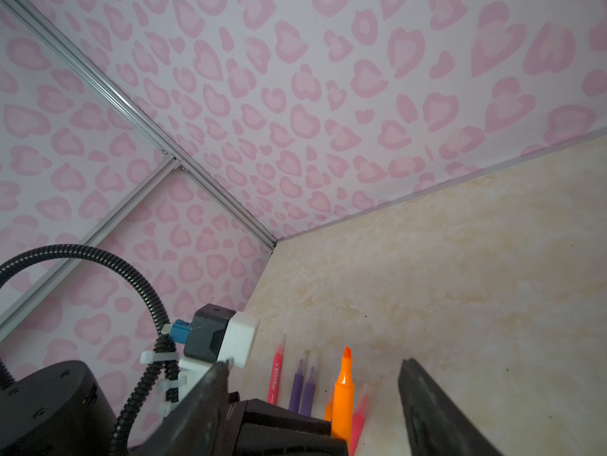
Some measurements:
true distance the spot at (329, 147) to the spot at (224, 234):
45.8 cm
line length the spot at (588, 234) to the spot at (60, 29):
107.6 cm
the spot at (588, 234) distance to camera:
28.1 cm
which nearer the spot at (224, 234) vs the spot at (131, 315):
the spot at (131, 315)
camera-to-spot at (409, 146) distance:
50.0 cm
